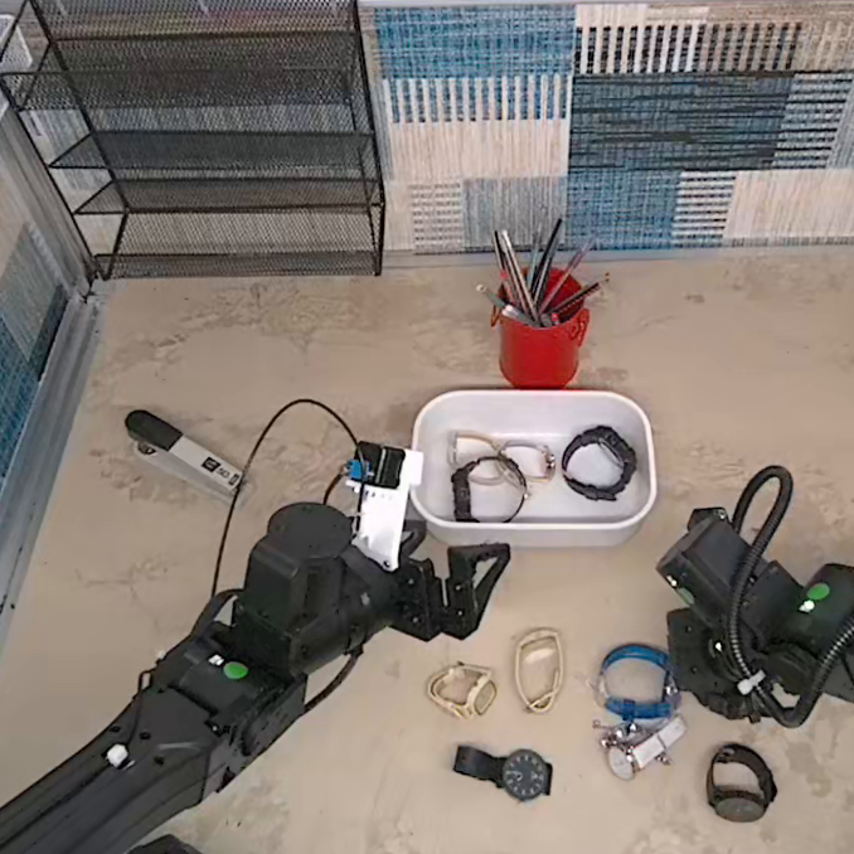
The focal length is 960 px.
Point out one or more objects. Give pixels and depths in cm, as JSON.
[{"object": "beige strap watch near box", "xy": [546, 461], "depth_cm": 101.0}, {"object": "black chunky watch", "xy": [461, 488], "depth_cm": 96.2}, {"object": "black watch near box", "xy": [603, 435], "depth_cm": 100.4}, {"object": "silver metal watch", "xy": [629, 750], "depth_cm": 81.9}, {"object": "black flat analog watch", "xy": [523, 774], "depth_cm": 82.9}, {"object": "dark brown round watch", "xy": [732, 804], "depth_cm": 79.4}]
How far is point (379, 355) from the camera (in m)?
1.150
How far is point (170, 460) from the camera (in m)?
0.998
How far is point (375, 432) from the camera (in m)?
1.062
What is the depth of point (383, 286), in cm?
120.0
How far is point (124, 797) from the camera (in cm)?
51.7
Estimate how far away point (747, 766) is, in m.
0.837
